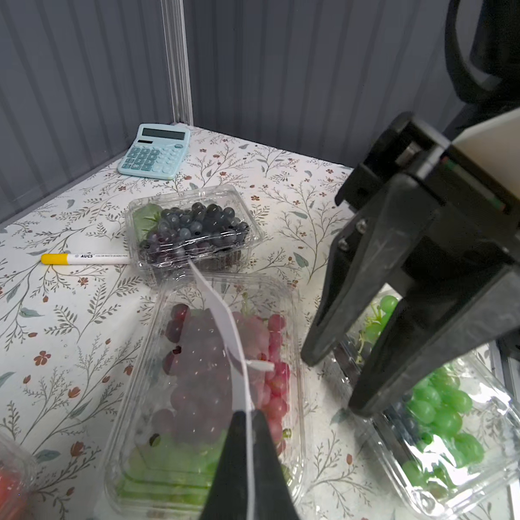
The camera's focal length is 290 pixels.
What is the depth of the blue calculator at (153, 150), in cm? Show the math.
Real size ≈ 12.1 cm
Opposite edges: (131, 147), (185, 155)
Apparent size = sqrt((185 - 131)^2 + (155 - 147)^2) = 55 px
Depth = focal length * real size / apparent size = 290 * 12.1 / 55 = 63.8 cm
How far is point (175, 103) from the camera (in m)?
0.814
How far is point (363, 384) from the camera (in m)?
0.112
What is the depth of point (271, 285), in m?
0.405
